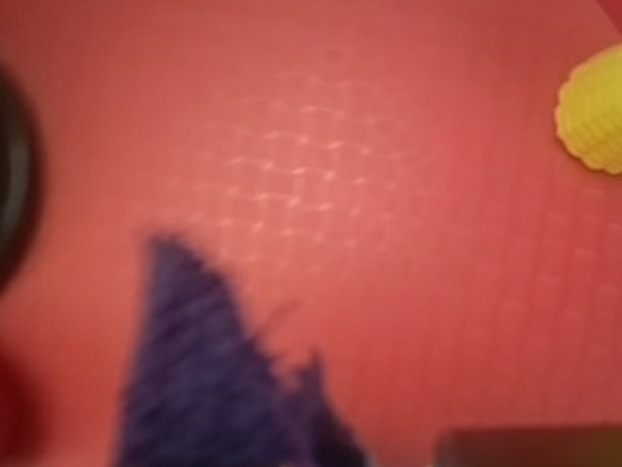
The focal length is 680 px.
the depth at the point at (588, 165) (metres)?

0.174

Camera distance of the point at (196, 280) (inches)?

7.3

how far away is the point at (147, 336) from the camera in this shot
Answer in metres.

0.184

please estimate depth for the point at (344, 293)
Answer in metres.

0.181

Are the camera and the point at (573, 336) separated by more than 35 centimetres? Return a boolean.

false

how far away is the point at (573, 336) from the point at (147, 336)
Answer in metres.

0.114

